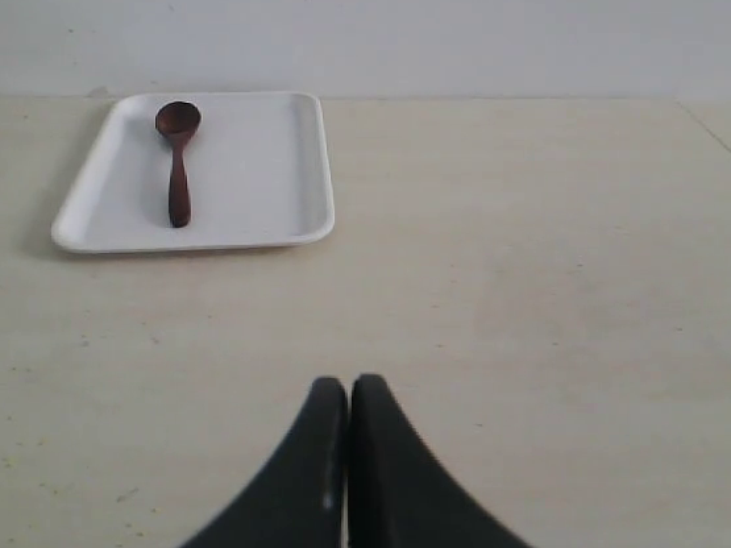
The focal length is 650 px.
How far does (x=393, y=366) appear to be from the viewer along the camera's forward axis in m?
0.37

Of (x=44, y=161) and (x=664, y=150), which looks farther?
(x=664, y=150)

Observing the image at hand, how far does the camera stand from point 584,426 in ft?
1.12

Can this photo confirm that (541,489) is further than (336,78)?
No

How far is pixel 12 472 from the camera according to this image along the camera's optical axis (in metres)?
0.31

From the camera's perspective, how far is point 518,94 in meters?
0.67

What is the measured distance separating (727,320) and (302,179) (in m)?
0.32

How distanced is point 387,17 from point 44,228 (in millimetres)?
358

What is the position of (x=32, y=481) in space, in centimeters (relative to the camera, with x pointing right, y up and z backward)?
(-15.5, -9.6, -30.6)

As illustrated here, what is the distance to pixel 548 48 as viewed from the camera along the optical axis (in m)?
0.63

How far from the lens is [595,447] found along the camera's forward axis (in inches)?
13.07

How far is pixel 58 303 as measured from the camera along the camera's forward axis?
402 mm

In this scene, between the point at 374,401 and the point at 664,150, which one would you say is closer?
the point at 374,401

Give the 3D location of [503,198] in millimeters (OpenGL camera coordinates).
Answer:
(109, 60, -514)

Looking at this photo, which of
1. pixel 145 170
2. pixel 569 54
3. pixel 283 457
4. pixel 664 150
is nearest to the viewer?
pixel 283 457

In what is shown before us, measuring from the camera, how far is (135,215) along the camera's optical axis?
0.48 metres

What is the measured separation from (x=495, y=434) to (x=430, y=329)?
80mm

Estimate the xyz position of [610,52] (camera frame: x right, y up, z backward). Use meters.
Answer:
(0.240, 0.218, -0.639)

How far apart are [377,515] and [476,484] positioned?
25.2 centimetres

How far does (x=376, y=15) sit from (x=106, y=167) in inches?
11.19

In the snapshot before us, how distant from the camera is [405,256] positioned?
0.45 metres

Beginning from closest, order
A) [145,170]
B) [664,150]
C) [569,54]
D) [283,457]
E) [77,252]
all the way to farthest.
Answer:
[283,457], [77,252], [145,170], [664,150], [569,54]

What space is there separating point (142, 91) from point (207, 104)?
0.07 metres
